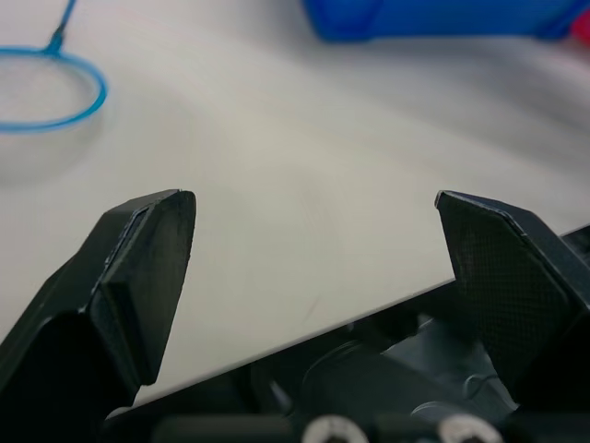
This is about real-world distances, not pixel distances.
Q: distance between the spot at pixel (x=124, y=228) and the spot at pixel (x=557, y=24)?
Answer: The distance is about 51.0 centimetres.
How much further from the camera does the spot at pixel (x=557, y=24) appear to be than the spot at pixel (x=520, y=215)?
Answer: Estimated 32.6 centimetres.
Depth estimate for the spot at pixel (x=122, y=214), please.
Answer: Maybe 6.8 centimetres.
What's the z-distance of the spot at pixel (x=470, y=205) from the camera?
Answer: Roughly 8.0 centimetres from the viewpoint.
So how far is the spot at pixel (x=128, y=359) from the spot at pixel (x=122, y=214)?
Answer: roughly 2.6 centimetres
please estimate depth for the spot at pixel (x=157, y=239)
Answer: That's 7.1 centimetres.
